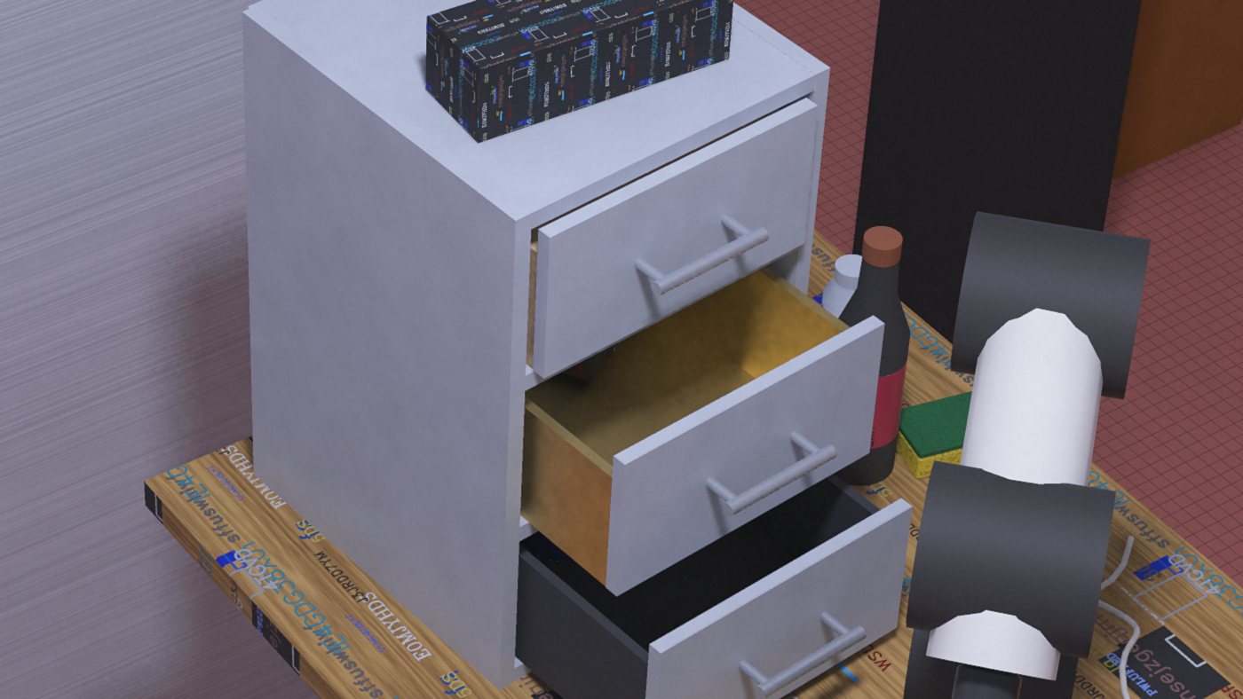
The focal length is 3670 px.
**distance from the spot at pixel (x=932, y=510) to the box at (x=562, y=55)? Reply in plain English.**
approx 1.5 ft

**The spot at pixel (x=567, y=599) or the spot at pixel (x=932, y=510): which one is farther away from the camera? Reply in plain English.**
The farther one is the spot at pixel (x=567, y=599).

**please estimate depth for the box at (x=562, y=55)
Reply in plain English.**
8.3 ft.

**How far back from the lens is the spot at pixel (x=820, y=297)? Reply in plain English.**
About 10.3 ft from the camera.

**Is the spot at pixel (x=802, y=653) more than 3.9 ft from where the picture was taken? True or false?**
true

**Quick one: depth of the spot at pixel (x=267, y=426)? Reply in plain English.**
Close to 9.4 ft.

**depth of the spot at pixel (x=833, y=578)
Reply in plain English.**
Depth: 8.9 ft.

